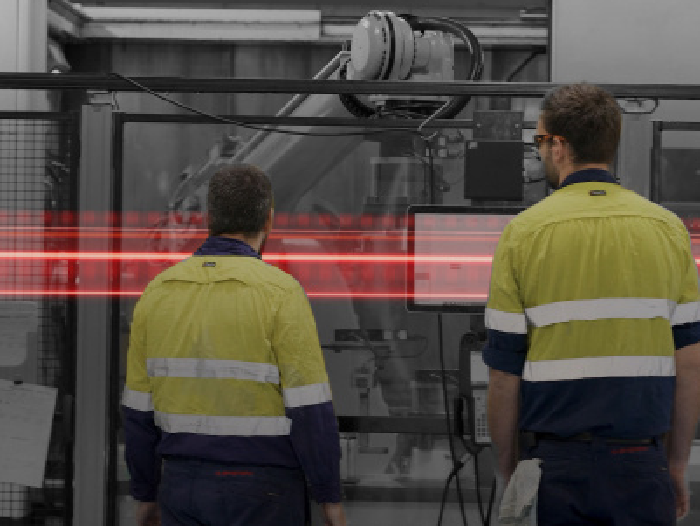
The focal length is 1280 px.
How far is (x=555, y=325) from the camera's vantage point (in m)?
3.05

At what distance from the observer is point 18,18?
5.88m

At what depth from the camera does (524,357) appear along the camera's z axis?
123 inches

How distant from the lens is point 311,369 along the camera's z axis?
130 inches

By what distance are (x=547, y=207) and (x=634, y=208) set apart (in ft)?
0.69

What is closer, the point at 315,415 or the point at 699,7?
the point at 315,415

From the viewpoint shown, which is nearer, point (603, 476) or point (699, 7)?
point (603, 476)

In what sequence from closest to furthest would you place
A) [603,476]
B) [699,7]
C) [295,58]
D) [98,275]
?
[603,476]
[98,275]
[699,7]
[295,58]

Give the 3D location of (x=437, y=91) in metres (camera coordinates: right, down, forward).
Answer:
(0.26, -0.51, 3.80)

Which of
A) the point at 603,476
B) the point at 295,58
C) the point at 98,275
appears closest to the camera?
the point at 603,476

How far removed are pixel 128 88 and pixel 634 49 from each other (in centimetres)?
290

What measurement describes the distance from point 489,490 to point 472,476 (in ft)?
0.29

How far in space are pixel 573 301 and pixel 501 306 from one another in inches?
6.9

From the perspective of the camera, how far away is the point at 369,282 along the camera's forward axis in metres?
4.13

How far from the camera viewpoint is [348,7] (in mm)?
7306

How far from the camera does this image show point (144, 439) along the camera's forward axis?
3.48m

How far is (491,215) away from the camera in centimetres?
394

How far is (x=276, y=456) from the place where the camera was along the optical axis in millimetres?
3297

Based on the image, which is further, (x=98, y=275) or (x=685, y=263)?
(x=98, y=275)

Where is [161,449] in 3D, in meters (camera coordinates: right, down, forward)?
(-0.50, 0.49, 3.40)

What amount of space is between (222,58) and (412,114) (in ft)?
11.5

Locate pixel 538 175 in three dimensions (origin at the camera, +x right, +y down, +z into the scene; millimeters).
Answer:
(601, -278, 4074)

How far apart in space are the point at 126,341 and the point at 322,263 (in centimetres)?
103
